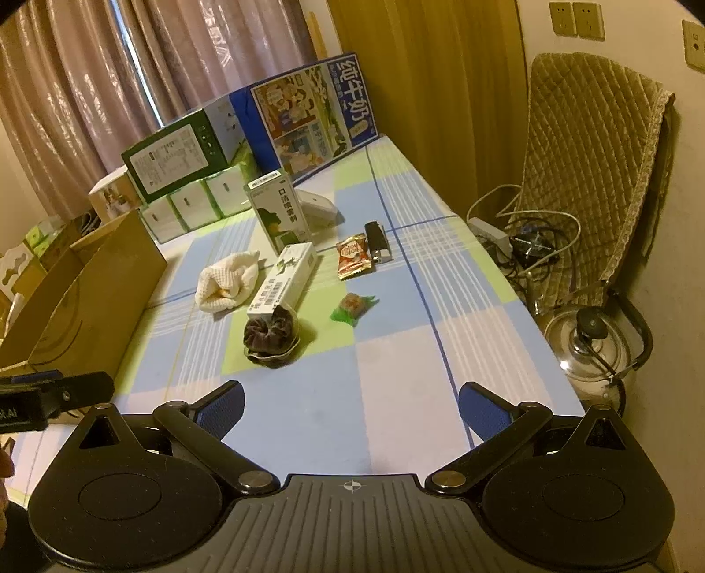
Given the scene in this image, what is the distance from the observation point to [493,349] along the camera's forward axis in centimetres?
26.9

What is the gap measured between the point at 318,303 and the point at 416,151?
0.630m

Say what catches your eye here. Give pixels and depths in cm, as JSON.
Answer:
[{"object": "black lighter", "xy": [377, 241], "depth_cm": 41.2}]

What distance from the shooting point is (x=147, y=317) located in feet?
1.493

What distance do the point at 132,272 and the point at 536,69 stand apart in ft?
3.145

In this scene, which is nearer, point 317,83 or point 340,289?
point 340,289

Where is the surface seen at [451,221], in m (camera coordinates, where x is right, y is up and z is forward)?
(0.136, 0.114, 0.422)

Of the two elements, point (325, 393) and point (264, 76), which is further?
point (264, 76)

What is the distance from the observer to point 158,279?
52.1 centimetres

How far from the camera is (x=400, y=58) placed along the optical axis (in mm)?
630

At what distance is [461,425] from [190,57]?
172.8 centimetres

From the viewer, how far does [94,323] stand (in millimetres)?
349

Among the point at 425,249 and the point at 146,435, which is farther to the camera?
the point at 425,249

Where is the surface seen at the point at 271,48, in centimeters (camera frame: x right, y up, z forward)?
(-37.1, 119.6, 116.1)

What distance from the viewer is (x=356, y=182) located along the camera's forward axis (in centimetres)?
56.9

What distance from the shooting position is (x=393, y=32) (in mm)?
581

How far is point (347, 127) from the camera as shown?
651mm

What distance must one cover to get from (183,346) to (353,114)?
0.584 metres
